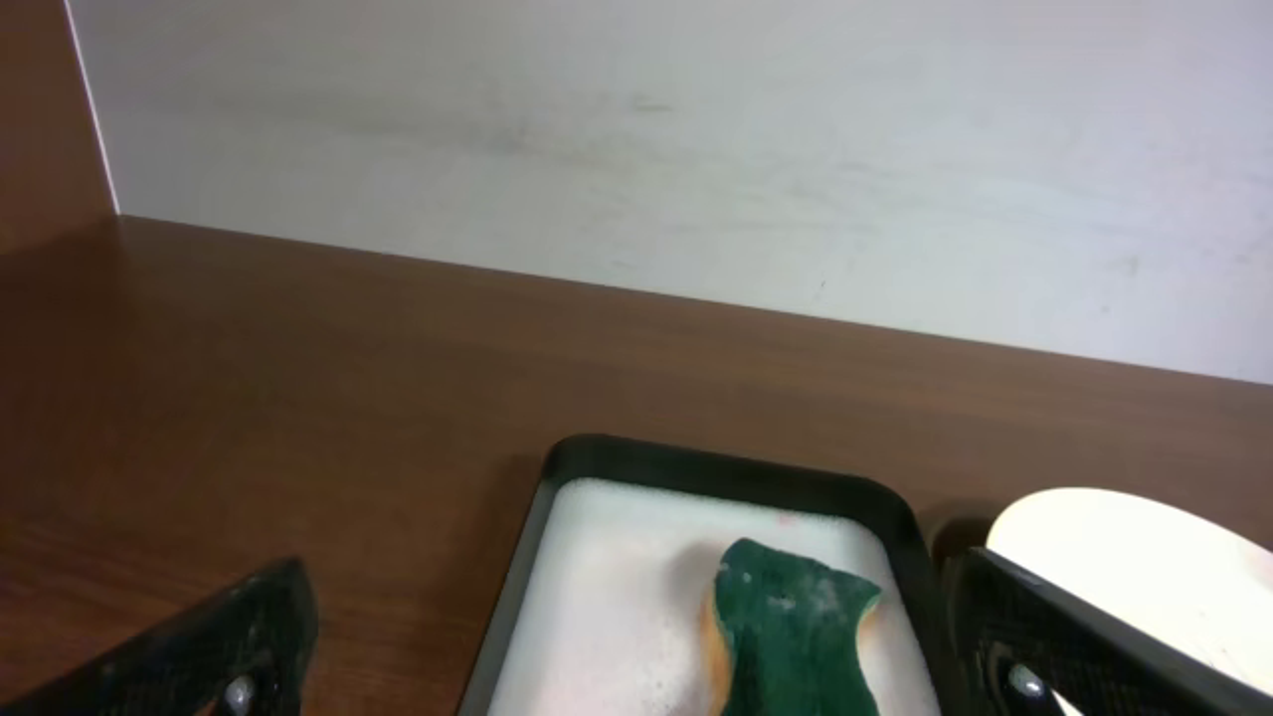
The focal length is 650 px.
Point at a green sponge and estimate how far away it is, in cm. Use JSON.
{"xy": [784, 607], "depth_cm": 26.4}
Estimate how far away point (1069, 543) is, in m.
0.336
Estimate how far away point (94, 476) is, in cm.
32.3
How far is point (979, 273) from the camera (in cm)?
55.4
